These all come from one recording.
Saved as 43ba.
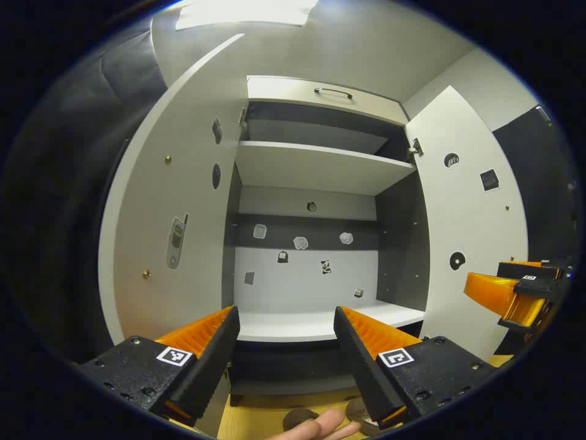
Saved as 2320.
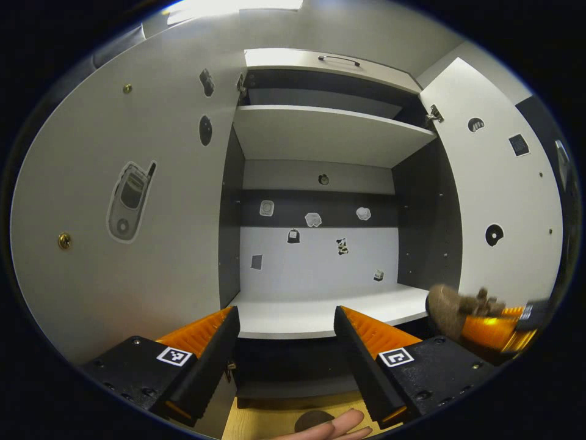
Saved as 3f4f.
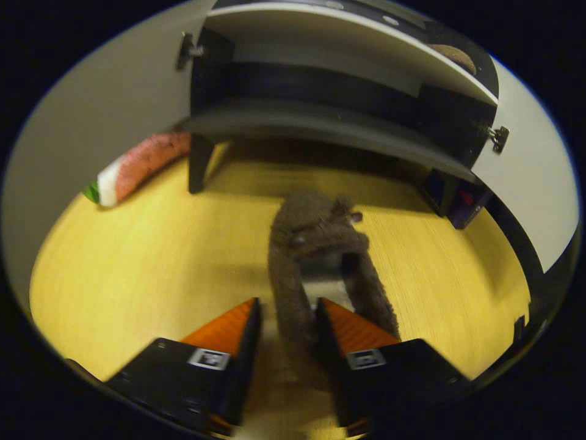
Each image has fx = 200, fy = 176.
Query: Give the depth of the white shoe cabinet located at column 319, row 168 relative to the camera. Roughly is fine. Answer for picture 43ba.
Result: 51 cm
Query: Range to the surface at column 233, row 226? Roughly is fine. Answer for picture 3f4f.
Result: 24 cm
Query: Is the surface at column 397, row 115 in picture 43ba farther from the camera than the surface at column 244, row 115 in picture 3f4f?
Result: Yes
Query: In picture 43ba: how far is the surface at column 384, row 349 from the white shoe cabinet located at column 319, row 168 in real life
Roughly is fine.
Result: 50 cm
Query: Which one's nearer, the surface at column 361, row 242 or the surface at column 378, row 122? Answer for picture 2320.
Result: The surface at column 378, row 122
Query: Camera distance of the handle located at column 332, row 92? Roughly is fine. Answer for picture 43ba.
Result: 47 cm
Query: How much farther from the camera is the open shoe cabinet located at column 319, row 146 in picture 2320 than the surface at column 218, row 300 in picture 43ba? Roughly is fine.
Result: 22 cm
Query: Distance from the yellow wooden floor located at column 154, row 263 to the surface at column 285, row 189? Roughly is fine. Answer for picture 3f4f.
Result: 22 cm
